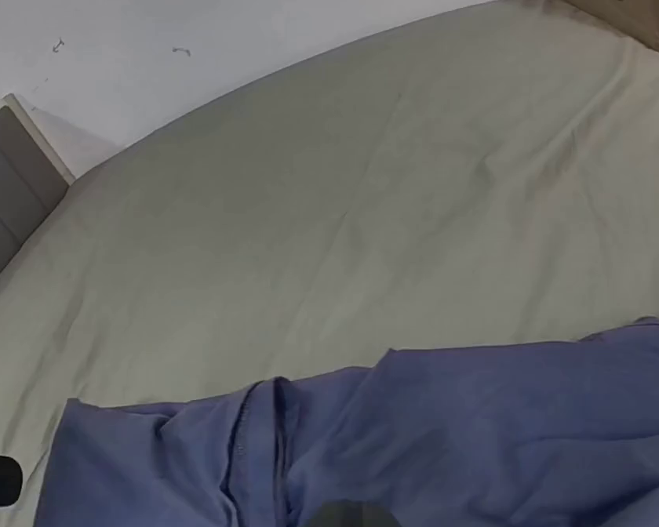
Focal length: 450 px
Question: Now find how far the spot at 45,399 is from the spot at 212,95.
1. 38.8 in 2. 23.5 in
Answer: 1

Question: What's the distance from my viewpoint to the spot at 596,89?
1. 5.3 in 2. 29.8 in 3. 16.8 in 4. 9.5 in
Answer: 3

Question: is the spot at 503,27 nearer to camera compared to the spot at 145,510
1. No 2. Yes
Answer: 1

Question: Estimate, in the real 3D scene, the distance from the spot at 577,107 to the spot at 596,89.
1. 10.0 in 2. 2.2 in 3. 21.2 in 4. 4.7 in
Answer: 2

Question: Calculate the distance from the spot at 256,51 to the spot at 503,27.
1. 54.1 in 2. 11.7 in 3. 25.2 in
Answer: 3

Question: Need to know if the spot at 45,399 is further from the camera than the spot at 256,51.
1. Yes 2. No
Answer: 2

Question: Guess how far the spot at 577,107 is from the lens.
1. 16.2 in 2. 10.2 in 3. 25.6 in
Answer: 1

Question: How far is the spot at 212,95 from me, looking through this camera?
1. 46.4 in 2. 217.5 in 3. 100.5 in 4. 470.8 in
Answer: 1

